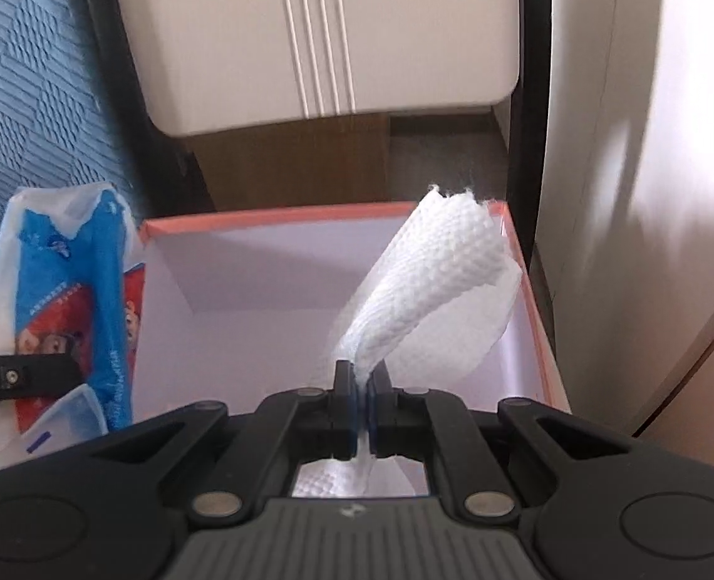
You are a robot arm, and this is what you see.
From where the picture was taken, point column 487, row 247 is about 0.13 m away.
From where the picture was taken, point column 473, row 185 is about 1.09 m away.
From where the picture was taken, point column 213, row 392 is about 0.39 m away.
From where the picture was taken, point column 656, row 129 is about 0.33 m away.
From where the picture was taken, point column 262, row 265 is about 0.40 m away.
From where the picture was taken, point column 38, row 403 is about 0.15 m away.
